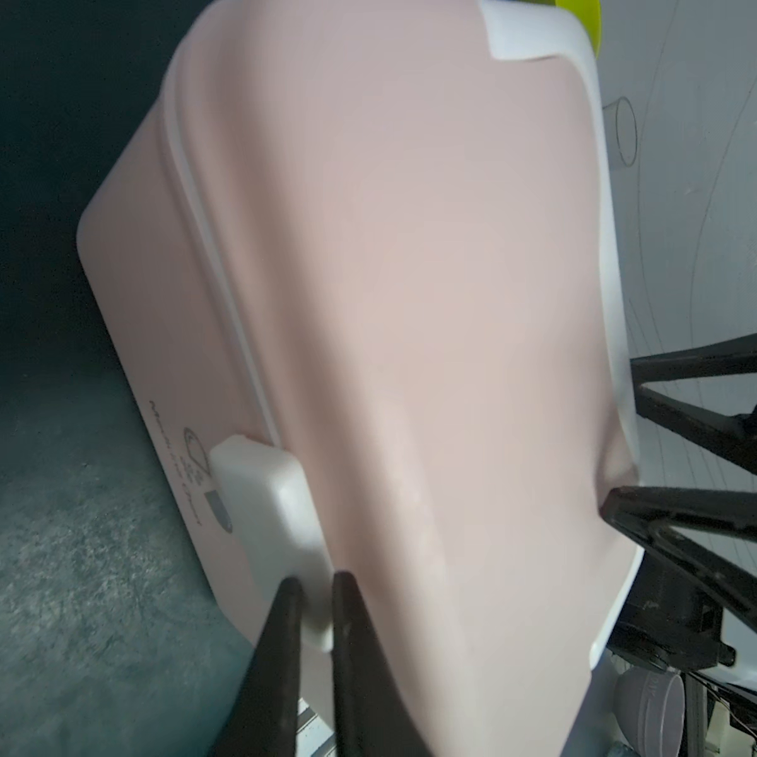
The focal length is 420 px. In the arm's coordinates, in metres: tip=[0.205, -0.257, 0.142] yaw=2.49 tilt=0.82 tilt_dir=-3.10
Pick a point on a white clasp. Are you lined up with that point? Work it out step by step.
White clasp: pixel (268, 499)
Going straight down, the gripper lands at: (271, 578)
Offset right in the image: about -0.011 m
Offset up in the image: about 0.024 m
Image right, in the arm's axes = (cos(yaw), sin(yaw)) = (cos(2.49), sin(2.49)) = (-0.795, 0.606)
Image up, in the arm's axes = (-sin(yaw), cos(yaw)) = (-0.606, -0.795)
Move = offset right * image right + offset up * image up = -0.011 * (-0.795, 0.606) + 0.024 * (-0.606, -0.795) = (-0.006, -0.026) m
New position = tip + move = (0.205, -0.257) + (-0.006, -0.026) = (0.199, -0.283) m
Length of the move = sqrt((-0.006)^2 + (-0.026)^2) = 0.027 m
Lined up (within 0.02 m)? 0.027 >= 0.02, so no
